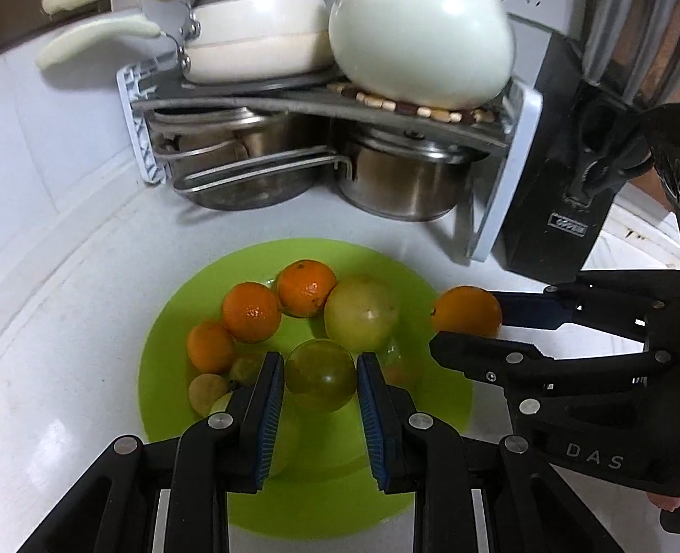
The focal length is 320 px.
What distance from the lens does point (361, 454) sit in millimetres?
167

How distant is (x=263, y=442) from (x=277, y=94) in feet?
0.841

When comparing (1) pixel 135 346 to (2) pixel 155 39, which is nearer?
(1) pixel 135 346

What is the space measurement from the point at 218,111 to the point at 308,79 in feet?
0.277

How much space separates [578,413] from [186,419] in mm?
196

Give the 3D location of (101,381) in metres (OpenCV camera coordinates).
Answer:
(-0.178, 0.079, 0.184)

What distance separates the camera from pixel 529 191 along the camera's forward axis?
246 mm

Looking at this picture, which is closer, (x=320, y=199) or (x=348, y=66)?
(x=348, y=66)

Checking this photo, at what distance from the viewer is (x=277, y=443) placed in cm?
13.8

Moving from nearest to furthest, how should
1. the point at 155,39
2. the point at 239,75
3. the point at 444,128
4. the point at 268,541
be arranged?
1. the point at 268,541
2. the point at 444,128
3. the point at 239,75
4. the point at 155,39

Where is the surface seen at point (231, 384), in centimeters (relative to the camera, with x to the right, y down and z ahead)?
(-6.3, 6.3, 17.3)

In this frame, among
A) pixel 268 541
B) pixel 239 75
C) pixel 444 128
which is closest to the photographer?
pixel 268 541

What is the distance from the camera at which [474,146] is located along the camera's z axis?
8.08 inches

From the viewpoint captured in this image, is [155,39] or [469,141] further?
[155,39]

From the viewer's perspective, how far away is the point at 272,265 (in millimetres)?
256

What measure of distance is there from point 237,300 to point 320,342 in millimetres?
94

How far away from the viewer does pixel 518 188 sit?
276mm

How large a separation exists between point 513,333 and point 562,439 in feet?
0.628

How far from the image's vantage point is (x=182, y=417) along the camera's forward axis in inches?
6.52

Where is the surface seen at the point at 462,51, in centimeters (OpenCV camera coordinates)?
(8.4, -14.9, 16.6)

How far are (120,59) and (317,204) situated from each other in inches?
11.97

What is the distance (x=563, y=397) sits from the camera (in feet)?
0.254

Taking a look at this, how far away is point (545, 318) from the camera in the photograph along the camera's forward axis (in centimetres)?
13.8
